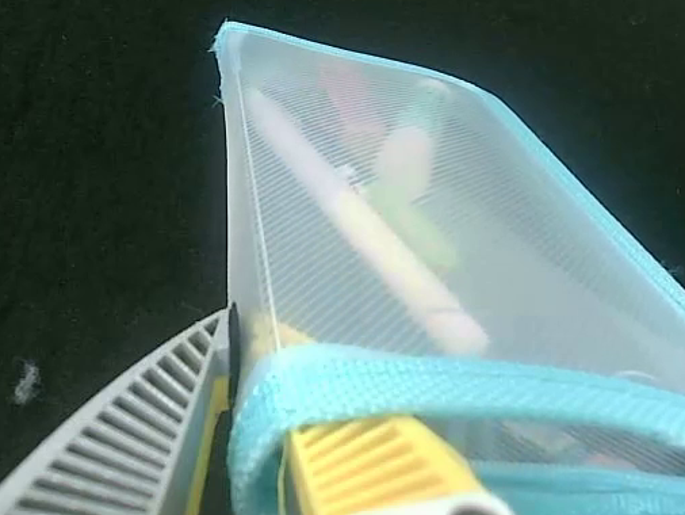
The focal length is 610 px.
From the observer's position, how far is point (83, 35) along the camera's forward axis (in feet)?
0.84

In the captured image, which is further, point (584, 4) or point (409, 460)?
point (584, 4)

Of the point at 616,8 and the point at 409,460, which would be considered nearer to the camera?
the point at 409,460

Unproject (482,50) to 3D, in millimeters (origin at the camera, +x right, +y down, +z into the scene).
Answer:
(72, -107, 322)

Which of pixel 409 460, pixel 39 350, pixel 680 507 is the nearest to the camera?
pixel 409 460

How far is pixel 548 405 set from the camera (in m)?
0.12

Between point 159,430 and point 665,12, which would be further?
point 665,12

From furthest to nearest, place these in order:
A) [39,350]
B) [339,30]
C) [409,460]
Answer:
[339,30] > [39,350] > [409,460]

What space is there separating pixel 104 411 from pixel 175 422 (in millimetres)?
12

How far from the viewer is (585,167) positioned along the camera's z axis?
31.5 centimetres

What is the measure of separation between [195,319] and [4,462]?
0.256 feet

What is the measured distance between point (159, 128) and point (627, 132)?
0.780 feet

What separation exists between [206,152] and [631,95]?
232 millimetres

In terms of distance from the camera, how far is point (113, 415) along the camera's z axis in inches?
3.74

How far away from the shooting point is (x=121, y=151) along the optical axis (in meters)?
0.24

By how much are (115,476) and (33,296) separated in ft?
0.50

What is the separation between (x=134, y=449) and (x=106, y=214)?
16.0 cm

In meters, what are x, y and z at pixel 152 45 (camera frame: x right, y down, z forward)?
(-0.084, -0.093, 0.266)

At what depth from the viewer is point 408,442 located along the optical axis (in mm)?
90

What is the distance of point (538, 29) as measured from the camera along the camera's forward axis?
33.8 centimetres

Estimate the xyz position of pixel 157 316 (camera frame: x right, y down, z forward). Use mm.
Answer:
(-69, 22, 228)

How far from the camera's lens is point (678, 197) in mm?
323

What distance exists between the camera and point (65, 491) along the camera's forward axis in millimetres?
81
